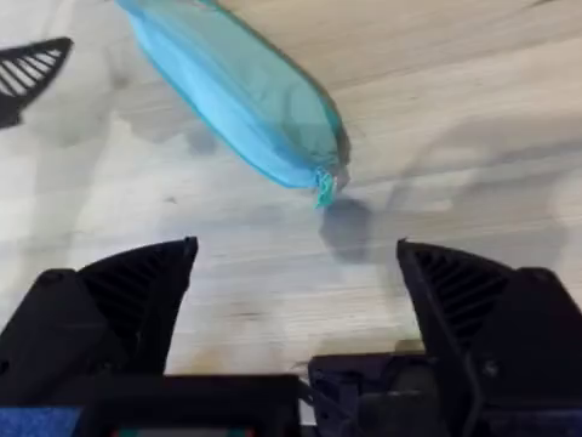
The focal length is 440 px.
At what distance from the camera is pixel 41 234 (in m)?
0.500

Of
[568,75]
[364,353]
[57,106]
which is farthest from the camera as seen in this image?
[57,106]

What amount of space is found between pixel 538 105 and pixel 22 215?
1.747ft

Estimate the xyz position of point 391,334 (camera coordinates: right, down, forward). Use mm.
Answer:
(91, 105, 404)

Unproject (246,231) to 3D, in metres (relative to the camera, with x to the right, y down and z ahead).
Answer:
(-0.043, 0.012, 0.431)

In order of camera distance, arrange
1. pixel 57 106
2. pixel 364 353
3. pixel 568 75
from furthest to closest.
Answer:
pixel 57 106, pixel 364 353, pixel 568 75

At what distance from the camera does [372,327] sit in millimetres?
408

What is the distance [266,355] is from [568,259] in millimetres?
281

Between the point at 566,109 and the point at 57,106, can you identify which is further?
the point at 57,106

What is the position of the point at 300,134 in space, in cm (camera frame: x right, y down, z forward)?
(0.7, -6.6, 34.4)

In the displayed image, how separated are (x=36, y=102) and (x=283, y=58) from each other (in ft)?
0.922

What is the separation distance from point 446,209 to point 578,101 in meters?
0.129

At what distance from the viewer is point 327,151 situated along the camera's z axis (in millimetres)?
351

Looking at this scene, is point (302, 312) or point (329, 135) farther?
point (302, 312)

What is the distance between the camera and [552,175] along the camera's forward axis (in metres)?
0.355

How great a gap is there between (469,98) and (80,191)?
39.8 cm

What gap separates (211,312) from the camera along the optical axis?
0.451 metres

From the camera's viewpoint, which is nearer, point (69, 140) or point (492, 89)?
point (492, 89)

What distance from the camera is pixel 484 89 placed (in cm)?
36.1

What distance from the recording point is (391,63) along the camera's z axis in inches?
14.91

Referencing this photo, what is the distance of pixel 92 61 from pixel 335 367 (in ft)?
1.284

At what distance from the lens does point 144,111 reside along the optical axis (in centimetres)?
44.8

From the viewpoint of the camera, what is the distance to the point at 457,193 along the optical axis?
1.232 ft
